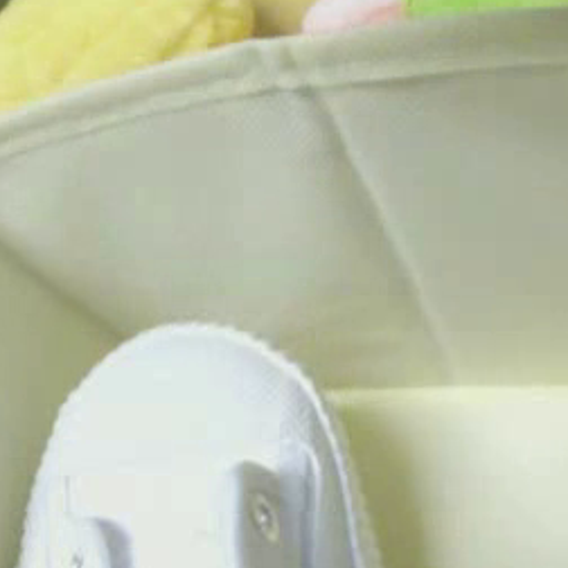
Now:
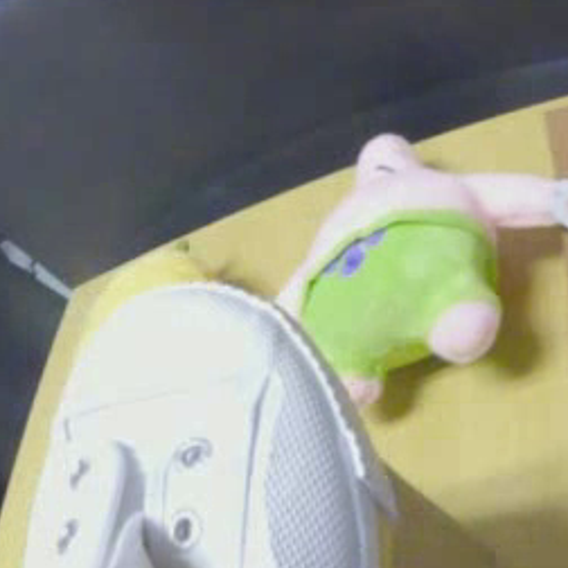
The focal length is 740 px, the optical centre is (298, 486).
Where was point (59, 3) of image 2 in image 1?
out of view
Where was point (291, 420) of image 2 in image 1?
moved
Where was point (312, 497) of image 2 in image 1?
moved
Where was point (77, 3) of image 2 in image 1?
out of view
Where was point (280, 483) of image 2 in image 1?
moved
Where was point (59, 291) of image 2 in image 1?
out of view
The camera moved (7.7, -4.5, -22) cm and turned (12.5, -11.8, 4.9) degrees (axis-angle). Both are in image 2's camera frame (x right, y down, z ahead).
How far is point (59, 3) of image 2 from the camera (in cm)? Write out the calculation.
In image 1: out of view, so can't triangulate
Depth ≈ 57.2 cm
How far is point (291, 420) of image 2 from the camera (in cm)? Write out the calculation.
In image 1: it moved, so can't triangulate
Depth ≈ 14.6 cm
